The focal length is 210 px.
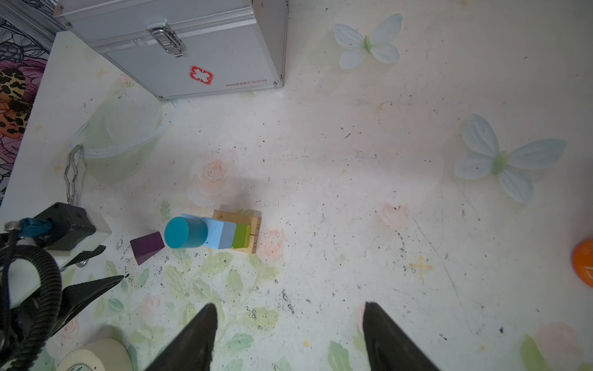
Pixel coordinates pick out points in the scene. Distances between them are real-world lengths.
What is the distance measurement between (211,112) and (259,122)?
3.88 inches

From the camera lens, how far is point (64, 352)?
36.1cm

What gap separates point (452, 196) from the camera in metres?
0.26

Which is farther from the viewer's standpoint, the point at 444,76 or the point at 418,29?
the point at 418,29

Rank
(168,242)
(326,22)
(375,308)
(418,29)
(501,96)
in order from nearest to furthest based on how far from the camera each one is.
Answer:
(375,308)
(168,242)
(501,96)
(418,29)
(326,22)

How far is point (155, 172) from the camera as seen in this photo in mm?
382

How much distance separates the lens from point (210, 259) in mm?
326

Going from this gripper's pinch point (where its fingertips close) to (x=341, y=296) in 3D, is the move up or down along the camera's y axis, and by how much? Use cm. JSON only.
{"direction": "down", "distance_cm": 7.2}

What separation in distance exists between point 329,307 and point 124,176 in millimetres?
427

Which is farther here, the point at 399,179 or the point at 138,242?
the point at 138,242

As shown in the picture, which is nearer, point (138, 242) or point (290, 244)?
point (290, 244)

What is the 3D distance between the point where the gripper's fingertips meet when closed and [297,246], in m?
0.20

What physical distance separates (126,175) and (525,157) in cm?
61.6

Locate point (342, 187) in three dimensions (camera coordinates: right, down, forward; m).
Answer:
(0.074, -0.012, 0.297)

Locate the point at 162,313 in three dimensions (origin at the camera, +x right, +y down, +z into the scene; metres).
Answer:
(-0.204, 0.173, 0.330)

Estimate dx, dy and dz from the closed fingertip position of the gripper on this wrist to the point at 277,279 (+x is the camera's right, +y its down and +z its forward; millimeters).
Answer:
(-18, 60, 202)

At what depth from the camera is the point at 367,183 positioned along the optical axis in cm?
29.0

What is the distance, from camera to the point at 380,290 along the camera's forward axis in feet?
0.87

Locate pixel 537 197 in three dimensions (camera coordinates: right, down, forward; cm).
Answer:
(28.9, 0.0, 24.3)

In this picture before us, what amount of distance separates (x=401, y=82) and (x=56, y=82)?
2.484 feet

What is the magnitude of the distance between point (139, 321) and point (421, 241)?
1.443 ft

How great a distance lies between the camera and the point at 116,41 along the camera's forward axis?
0.28m

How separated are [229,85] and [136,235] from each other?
0.29m

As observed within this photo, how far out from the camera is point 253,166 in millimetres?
336

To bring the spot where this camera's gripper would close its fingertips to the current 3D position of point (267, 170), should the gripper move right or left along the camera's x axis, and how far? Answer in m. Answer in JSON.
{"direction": "left", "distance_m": 0.037}

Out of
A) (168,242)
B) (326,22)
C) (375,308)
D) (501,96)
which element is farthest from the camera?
(326,22)

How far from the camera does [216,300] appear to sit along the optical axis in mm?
313
